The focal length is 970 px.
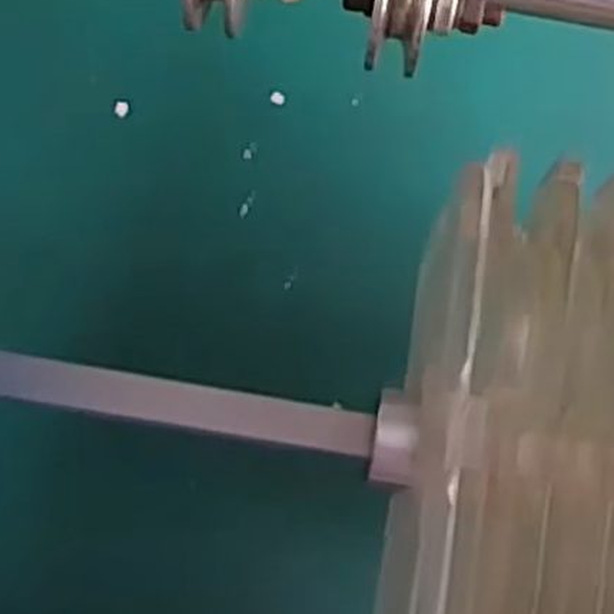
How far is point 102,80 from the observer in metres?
0.52

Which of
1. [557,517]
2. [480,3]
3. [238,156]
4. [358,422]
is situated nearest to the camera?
[480,3]

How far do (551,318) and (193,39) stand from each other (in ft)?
0.96

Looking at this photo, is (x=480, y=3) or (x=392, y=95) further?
(x=392, y=95)

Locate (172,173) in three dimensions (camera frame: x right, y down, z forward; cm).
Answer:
(-7.2, -7.2, 52.3)

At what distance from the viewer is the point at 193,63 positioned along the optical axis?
520 millimetres

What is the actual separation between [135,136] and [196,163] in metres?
0.04

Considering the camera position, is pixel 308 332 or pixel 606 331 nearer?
pixel 606 331

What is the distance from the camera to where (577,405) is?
0.31 m

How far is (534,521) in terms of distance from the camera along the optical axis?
0.991ft

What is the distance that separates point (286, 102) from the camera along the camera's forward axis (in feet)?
1.72

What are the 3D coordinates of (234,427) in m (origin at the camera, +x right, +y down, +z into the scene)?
(-0.026, 0.042, 0.343)

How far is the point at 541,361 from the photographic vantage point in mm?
309

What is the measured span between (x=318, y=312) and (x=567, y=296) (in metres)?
0.23

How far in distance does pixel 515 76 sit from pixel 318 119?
11.1 cm

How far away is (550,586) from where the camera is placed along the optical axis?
299 mm

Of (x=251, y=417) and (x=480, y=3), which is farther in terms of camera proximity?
(x=251, y=417)

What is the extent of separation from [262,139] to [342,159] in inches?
1.77

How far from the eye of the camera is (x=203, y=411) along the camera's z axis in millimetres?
342

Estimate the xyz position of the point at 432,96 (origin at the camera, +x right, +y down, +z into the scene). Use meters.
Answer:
(0.069, -0.116, 0.525)

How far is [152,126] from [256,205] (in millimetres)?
71

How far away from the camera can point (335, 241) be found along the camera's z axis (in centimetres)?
52.6

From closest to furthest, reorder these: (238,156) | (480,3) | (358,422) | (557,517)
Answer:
1. (480,3)
2. (557,517)
3. (358,422)
4. (238,156)
